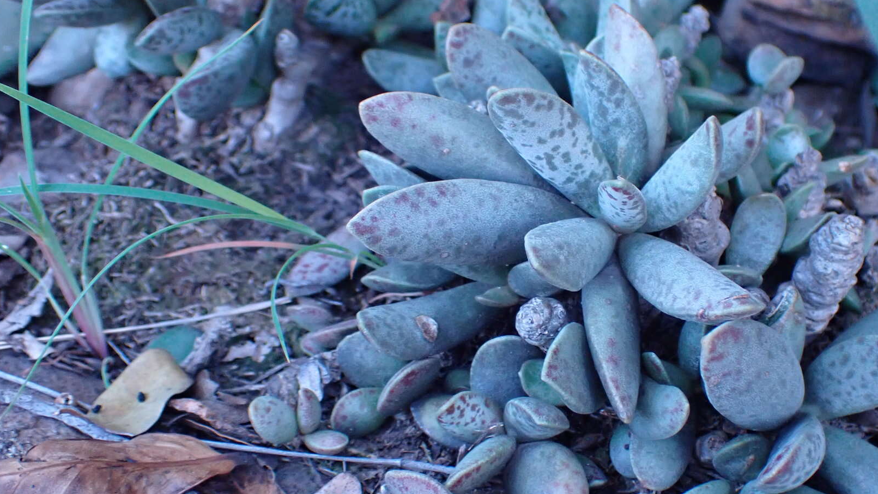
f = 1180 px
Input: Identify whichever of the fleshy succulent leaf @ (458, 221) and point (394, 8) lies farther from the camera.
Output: Point (394, 8), I'd say.
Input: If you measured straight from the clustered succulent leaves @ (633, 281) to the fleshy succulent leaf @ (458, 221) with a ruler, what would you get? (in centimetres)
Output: I get 3.4 cm.
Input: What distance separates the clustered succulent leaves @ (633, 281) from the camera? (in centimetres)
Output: The camera is 21.7 cm from the clustered succulent leaves @ (633, 281).
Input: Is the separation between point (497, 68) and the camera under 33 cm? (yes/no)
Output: yes
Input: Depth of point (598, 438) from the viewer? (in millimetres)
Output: That's 235 mm.
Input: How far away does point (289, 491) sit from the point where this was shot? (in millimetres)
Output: It's about 231 mm away.
